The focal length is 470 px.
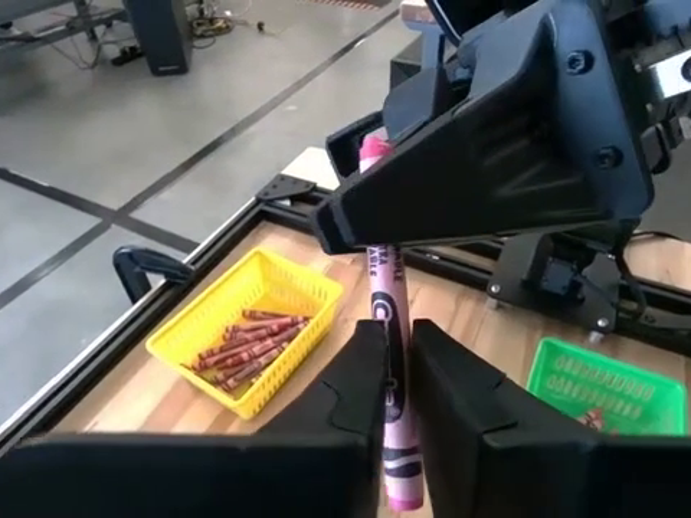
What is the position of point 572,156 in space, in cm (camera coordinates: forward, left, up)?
(11.9, -5.9, 2.7)

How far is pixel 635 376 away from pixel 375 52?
133.57 inches

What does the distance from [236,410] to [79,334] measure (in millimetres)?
1453

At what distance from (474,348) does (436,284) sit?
0.093 metres

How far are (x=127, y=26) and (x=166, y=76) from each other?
0.782 metres

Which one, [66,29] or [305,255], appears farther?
[66,29]

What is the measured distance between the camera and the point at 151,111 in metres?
2.817

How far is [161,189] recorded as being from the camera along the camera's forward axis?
2208mm

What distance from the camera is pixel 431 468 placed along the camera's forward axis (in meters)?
0.081

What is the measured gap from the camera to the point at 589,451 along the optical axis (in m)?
0.036

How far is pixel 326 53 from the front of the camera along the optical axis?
337.5 cm

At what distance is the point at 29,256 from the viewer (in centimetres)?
188.9

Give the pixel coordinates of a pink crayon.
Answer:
(383, 288)

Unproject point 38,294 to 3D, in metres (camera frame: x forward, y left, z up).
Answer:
(1.734, 1.133, -0.131)

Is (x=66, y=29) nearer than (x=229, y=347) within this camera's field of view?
No

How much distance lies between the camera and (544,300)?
18.49 inches

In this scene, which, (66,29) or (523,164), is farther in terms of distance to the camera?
(66,29)

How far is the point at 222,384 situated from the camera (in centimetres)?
43.0
